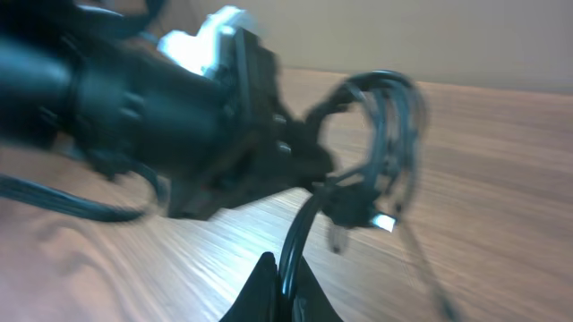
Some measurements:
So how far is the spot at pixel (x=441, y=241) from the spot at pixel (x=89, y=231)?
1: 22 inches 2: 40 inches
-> 1
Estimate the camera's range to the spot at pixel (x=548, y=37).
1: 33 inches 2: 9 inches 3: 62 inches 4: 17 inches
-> 4
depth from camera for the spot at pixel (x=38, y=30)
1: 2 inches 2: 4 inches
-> 2
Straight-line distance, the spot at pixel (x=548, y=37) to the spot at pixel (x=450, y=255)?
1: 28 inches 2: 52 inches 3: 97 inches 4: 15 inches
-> 4
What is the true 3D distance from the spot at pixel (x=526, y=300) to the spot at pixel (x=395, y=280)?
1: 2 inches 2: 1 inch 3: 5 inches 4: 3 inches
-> 3
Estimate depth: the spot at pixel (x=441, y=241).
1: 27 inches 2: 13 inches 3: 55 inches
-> 2
